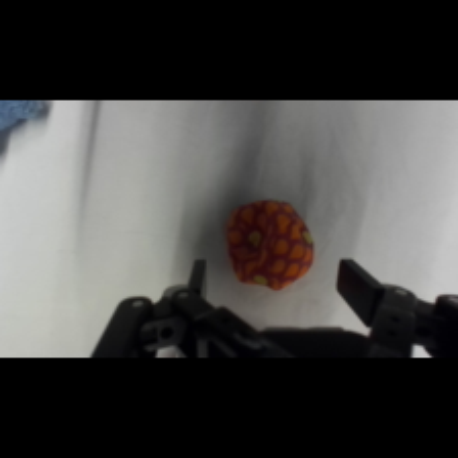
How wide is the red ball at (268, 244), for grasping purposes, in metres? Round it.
About 0.06 m, judging by the image.

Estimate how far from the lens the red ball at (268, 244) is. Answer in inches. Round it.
I'd estimate 6 in.

